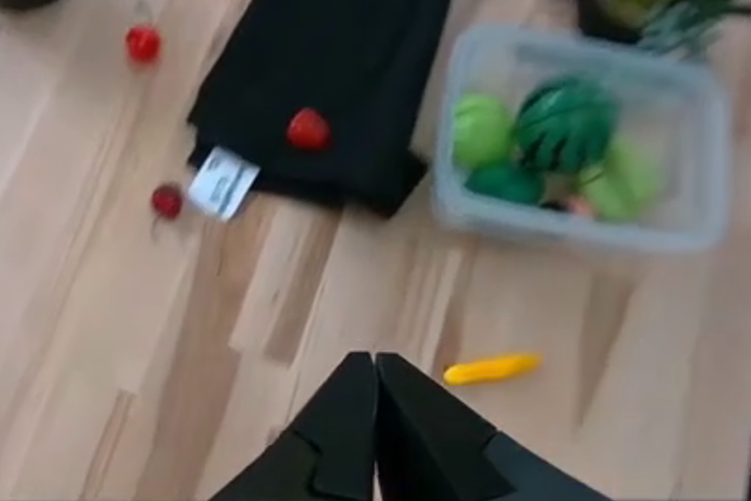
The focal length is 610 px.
Let's figure out how wide the small white tag is. 3.7cm
How far does the camera sit from the black cloth at [330, 51]? 44.2cm
